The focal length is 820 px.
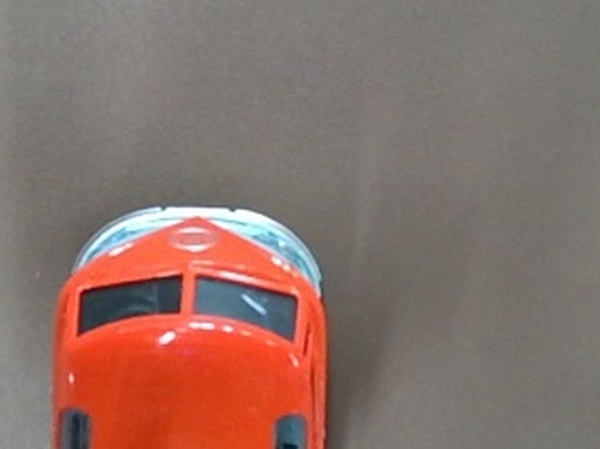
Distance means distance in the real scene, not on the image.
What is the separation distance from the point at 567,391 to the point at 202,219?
0.09m

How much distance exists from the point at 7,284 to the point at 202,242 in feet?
0.18

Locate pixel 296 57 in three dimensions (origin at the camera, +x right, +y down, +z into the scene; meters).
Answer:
(-0.001, -0.034, 0.169)

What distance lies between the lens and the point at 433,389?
0.18m

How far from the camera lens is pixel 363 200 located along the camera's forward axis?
0.574 feet

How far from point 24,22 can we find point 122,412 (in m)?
0.09

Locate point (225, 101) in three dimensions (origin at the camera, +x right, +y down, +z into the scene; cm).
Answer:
(-1.6, -2.5, 16.9)

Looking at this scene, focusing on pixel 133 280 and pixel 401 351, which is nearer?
pixel 133 280

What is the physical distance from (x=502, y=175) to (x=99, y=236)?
85mm

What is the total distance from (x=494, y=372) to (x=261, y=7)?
9.4cm

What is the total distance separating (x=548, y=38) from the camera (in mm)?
174

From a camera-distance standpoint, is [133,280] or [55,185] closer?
[133,280]

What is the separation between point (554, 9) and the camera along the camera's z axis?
0.567ft

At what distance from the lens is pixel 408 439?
185 mm

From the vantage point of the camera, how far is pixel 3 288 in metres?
0.17

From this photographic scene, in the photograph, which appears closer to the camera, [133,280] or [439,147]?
[133,280]

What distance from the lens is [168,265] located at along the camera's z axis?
13.4 cm

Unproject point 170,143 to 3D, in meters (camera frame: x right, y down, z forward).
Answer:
(-0.027, -0.017, 0.169)

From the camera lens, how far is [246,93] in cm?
16.9

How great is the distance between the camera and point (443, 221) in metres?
0.18

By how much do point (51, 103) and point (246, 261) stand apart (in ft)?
0.19
